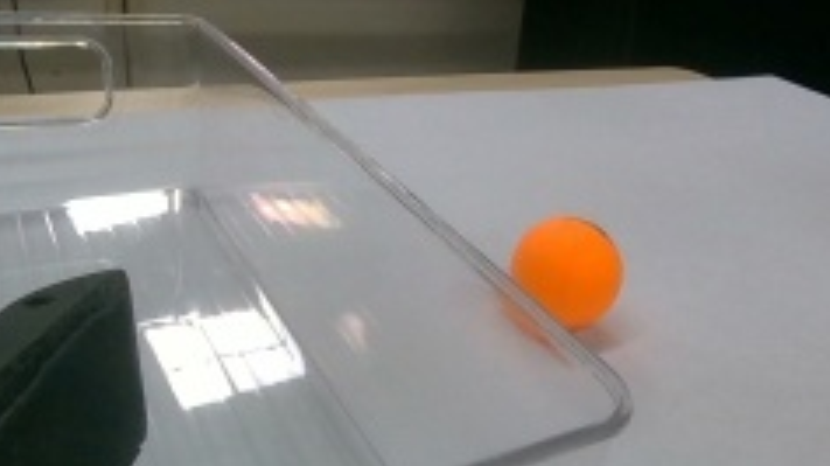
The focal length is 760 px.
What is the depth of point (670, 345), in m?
0.28
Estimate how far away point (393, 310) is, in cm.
18.7
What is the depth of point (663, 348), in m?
0.28
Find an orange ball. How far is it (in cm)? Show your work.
Pixel: (565, 257)
Edge pixels: (532, 227), (611, 307)
Size in pixels = √((611 - 532)² + (307 - 227)²) = 112 px
Real size ≈ 4.0 cm
Distance = focal length × real size / size in pixels = 760 × 4.0 / 112 = 27.1 cm
